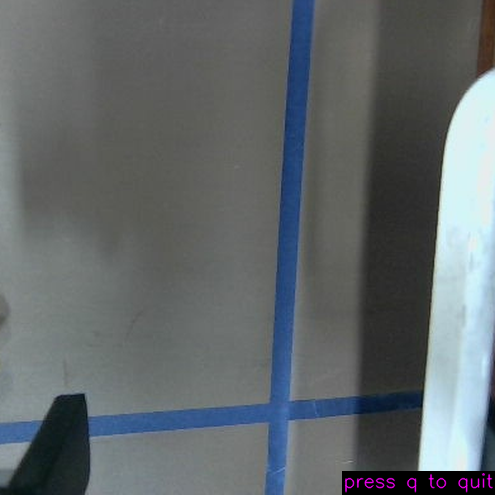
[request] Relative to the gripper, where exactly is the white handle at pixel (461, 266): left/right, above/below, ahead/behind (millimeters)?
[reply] Right 48 mm; up 41 mm; back 10 mm.
